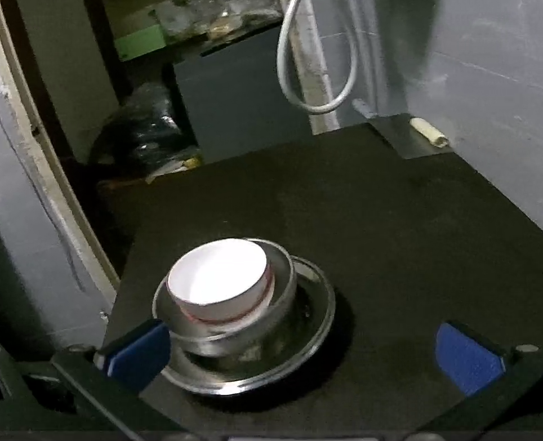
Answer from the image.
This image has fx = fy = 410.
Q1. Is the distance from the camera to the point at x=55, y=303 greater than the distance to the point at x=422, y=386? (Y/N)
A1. Y

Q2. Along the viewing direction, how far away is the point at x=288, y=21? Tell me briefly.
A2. It's roughly 76.2 centimetres from the lens.

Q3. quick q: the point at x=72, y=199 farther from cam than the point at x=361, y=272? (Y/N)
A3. Y

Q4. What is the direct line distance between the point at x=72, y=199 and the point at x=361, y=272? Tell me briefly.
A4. I'd say 95.2 centimetres.

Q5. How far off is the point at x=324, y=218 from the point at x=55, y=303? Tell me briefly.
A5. Roughly 105.5 centimetres.

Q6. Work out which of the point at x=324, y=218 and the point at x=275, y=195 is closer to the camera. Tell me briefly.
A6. Looks like the point at x=324, y=218.

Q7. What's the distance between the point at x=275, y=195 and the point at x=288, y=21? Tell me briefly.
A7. My estimate is 39.8 centimetres.

